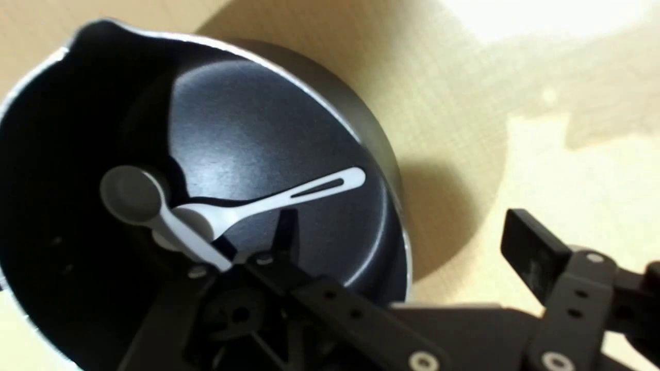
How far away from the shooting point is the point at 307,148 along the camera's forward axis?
0.23 metres

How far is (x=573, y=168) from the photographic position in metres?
0.22

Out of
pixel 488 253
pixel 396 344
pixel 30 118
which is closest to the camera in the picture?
pixel 396 344

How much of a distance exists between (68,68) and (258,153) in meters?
0.10

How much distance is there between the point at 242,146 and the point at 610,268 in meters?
0.19

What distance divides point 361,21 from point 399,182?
0.310ft

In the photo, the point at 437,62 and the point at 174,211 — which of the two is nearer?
the point at 437,62

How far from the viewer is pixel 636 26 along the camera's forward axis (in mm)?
195

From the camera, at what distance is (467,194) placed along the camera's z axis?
237mm

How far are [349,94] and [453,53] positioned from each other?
6.2 cm

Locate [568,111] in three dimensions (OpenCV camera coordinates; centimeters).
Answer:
(13.3, -4.3, 21.4)

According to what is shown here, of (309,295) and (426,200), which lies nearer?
(309,295)

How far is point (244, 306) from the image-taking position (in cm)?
11.4

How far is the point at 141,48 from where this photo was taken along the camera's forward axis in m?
0.18

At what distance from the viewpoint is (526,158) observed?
225 millimetres

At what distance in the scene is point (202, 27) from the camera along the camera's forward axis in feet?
0.74

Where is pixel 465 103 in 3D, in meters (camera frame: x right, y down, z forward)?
(0.078, -0.048, 0.220)

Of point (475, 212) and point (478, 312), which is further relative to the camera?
point (475, 212)

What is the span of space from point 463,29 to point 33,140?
22.7 centimetres

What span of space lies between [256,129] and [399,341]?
0.18 m

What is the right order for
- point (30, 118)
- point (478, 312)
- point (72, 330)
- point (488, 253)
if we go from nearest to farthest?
point (478, 312), point (30, 118), point (72, 330), point (488, 253)

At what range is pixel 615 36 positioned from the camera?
19.8 centimetres

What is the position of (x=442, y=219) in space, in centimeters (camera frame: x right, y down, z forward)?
(7.2, 2.1, 24.5)
